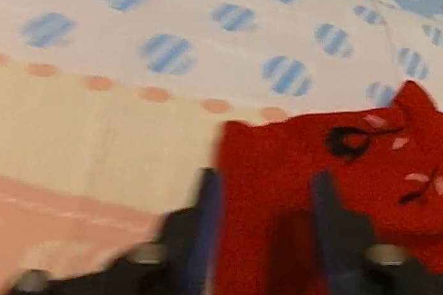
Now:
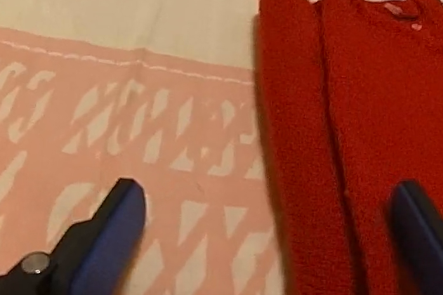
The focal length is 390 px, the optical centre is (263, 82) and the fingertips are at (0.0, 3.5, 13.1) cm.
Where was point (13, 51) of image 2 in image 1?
out of view
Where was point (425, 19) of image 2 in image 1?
[410, 128]
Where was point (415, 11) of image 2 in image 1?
[400, 119]
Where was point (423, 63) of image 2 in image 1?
[400, 195]
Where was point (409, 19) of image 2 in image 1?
[391, 134]
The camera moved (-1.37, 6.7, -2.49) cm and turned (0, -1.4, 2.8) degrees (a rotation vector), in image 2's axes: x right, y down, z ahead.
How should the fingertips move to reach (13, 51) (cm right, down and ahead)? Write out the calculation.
Match in image 1: out of view, so can't triangulate
Depth by eye ~ 15.2 cm
Right of the camera ~ -11.5 cm
Down from the camera ~ -1.4 cm
From the fingertips = (right, down, depth) - fingertips = (-11.5, -1.4, 15.2) - (0.0, 3.5, 13.1) = (-11.5, -4.9, 2.1) cm
Would closing now pinch that exact spot? no
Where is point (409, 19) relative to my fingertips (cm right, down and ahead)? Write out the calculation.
Match in image 1: (391, 134)
Lens distortion: large, but it has little effect on this depth
Without the rotation = (391, 134) rotated by (0, 1.4, -2.8) degrees = (404, 128)
Parallax in y = 128 - 19 = 109 px
Pixels from centre = 128 - 82 = 46 px
Depth = (focal length * move down - pixels from centre * move ahead) / parallax = (390 * 6.7 - 46 * (-2.49)) / 109 = (2613 - (-114.54)) / 109 = 2727.54 / 109 = 25.0 cm
Right of the camera ~ 9.9 cm
Down from the camera ~ -4.2 cm
From the fingertips = (right, down, depth) - fingertips = (9.9, -4.2, 25.0) - (0.0, 3.5, 13.1) = (9.9, -7.7, 11.9) cm
Would closing now pinch that exact spot? no
